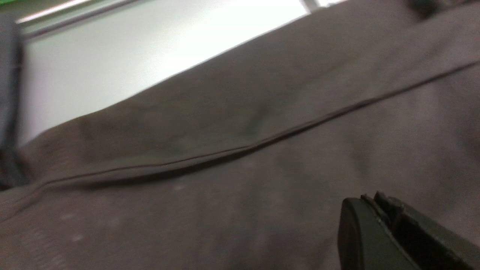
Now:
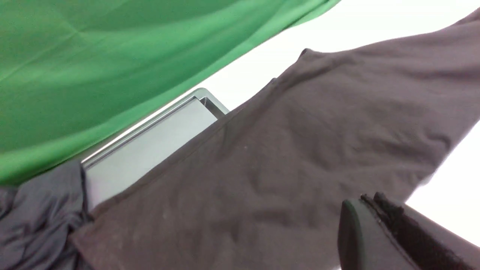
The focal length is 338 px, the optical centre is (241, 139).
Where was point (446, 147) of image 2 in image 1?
out of view
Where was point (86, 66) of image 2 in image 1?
out of view
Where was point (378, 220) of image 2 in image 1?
on the gripper
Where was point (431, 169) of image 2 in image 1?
out of view
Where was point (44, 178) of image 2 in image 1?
out of view
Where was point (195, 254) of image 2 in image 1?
out of view
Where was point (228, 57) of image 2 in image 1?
out of view
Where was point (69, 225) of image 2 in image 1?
out of view
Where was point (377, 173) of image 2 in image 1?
out of view
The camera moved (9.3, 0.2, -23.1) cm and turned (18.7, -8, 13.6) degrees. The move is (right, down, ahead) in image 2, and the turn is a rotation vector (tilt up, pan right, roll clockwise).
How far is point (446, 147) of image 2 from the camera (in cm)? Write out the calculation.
In image 1: out of view, so can't triangulate
Depth ≈ 41.4 cm
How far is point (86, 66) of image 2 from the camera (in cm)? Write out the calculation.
In image 1: out of view, so can't triangulate
Depth ≈ 40.5 cm
